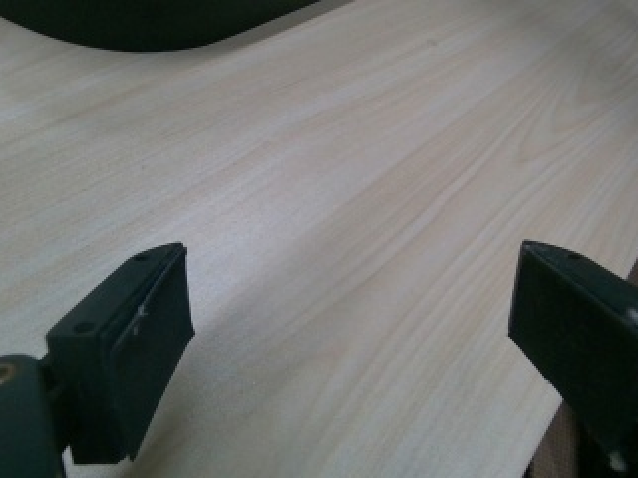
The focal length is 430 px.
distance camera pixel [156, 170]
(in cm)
15.0 centimeters.

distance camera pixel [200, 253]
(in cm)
14.2 centimeters.

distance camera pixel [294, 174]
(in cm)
16.8 centimeters.

